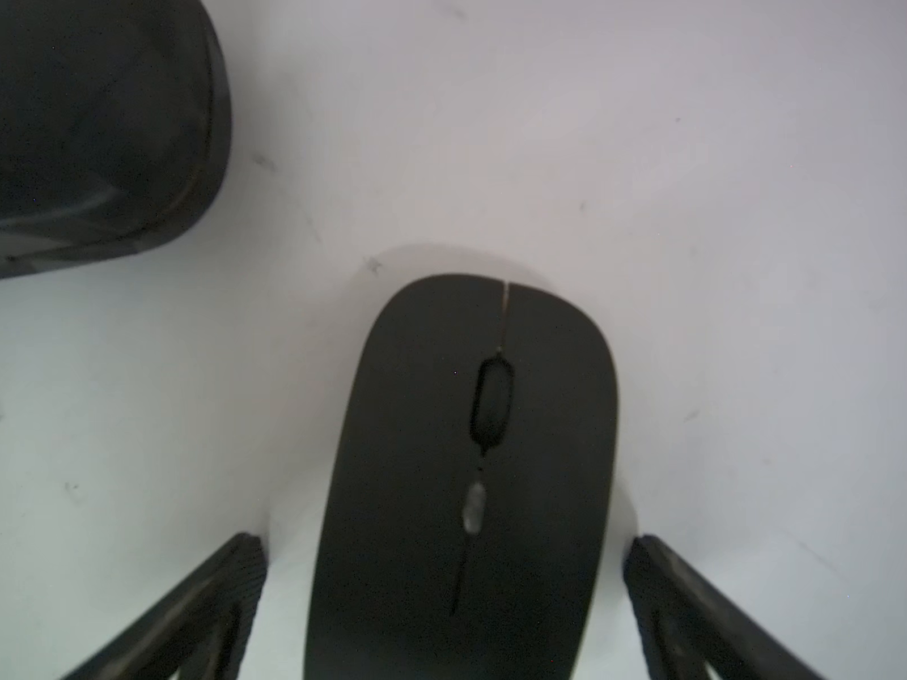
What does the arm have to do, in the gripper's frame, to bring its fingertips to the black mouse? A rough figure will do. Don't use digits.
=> right: zero inches / up: one inch / back: zero inches
